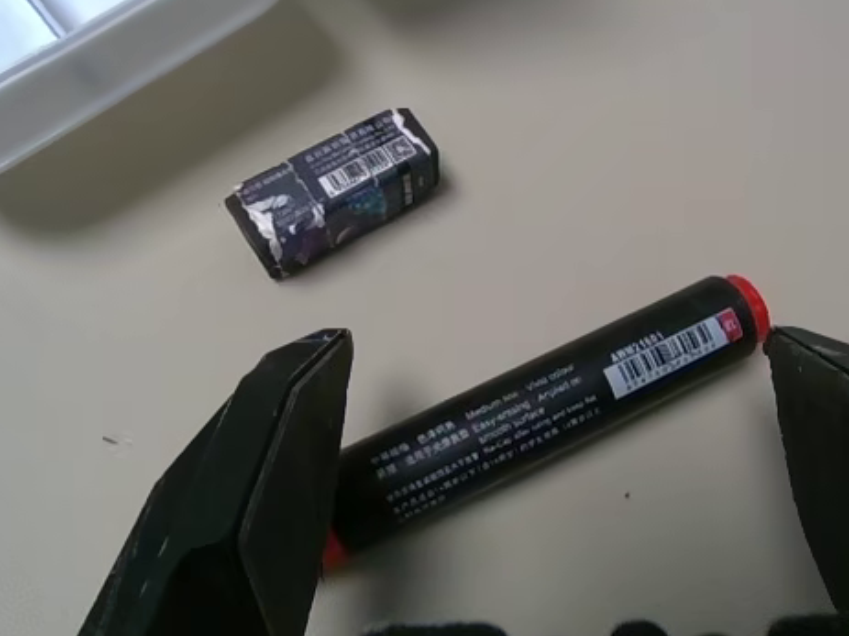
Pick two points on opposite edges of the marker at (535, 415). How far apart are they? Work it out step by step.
True span ≈ 1.7 cm
Opposite edges: (512, 371), (555, 454)
Span in pixels = sqrt((555 - 512)^2 + (454 - 371)^2) = 93 px
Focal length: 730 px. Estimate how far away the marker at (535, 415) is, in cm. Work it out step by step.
Distance from the camera = focal length * true span / span in pixels = 730 * 1.7 / 93 = 13.3 cm
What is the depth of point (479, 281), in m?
0.149
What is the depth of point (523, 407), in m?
0.132
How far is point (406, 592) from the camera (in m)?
0.130
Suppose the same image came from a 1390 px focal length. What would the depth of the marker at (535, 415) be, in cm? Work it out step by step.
Distance from the camera = focal length * true span / span in pixels = 1390 * 1.7 / 93 = 25.4 cm
